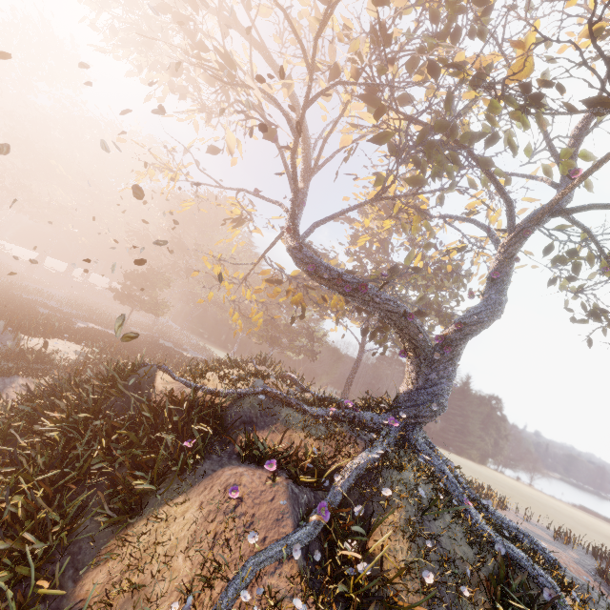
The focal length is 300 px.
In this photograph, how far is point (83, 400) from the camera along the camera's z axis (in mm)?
9281

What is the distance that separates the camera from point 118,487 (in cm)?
703

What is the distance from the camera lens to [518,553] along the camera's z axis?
776cm

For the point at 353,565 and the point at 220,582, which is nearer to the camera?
the point at 220,582

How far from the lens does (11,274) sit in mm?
14805

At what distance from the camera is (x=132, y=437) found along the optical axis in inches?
318

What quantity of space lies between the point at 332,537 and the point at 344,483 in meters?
1.39

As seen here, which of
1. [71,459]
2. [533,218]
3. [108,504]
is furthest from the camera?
[533,218]

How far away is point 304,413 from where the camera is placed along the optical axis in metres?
11.3

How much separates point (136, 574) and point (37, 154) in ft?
215

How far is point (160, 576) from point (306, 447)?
4.32 m

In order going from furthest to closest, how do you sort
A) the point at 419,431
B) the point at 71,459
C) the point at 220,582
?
the point at 419,431 > the point at 71,459 > the point at 220,582

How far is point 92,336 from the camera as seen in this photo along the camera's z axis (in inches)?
1036

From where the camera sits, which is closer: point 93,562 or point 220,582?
point 220,582

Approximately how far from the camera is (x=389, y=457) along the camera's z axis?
1034 cm

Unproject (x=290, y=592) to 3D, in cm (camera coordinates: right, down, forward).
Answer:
(-25, 489, 519)

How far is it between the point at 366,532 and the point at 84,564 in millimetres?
6045

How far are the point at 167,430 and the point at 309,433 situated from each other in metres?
4.37

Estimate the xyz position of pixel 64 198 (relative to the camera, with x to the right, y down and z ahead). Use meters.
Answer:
(-49.66, -21.93, 62.94)

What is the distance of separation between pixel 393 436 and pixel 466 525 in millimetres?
3162

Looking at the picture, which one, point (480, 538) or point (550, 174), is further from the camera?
point (550, 174)

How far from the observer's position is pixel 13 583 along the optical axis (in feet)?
18.0

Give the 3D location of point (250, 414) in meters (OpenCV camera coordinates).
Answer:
(-1.87, 3.73, 10.41)
